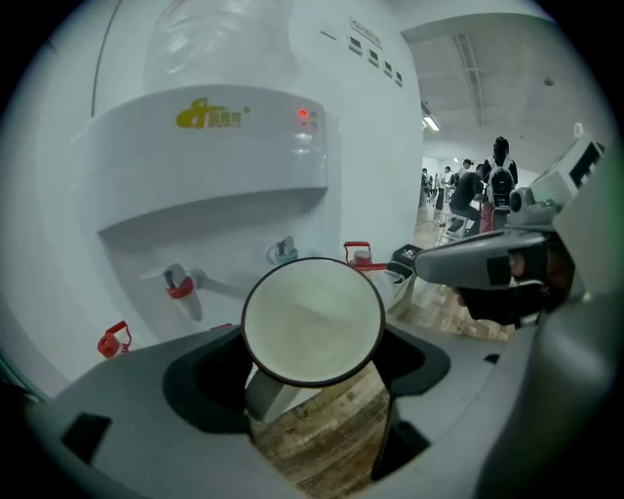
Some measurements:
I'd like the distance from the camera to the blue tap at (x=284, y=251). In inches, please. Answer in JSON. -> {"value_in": 6.0}
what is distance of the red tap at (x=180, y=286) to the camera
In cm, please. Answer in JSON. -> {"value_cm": 10.0}
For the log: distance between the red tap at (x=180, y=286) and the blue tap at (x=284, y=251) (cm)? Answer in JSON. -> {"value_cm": 10.3}
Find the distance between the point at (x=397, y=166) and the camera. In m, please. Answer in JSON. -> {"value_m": 0.704}
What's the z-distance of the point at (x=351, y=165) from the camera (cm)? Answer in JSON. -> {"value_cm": 52.1}
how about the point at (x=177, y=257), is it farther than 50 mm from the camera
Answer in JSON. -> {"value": true}
